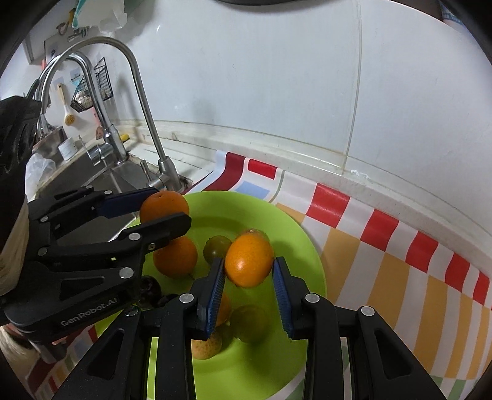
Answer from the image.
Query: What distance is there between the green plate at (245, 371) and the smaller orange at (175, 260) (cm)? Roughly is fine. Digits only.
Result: 10
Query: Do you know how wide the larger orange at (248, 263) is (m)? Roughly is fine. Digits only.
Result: 0.03
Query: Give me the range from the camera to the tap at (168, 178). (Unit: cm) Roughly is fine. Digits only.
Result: 26
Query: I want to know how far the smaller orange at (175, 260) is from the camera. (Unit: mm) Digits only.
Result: 142
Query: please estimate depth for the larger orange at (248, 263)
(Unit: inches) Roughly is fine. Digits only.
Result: 4
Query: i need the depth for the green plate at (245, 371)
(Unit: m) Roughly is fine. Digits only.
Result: 0.10
